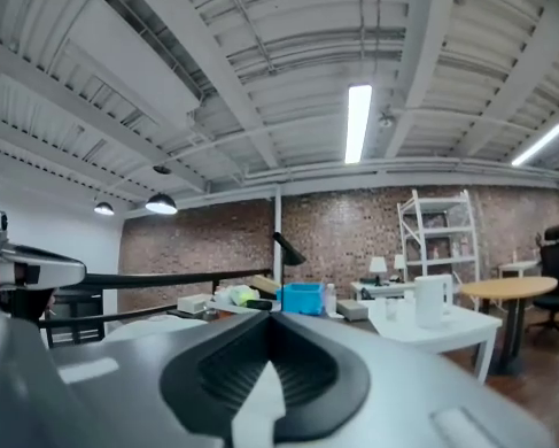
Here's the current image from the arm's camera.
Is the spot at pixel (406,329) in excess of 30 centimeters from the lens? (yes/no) yes
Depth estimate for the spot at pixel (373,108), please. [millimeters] 1909 millimeters
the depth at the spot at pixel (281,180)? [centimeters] 343.2 centimeters
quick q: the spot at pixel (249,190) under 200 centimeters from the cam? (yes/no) no
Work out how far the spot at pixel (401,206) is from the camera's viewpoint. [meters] 2.629 meters
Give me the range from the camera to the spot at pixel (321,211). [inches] 122.0 inches
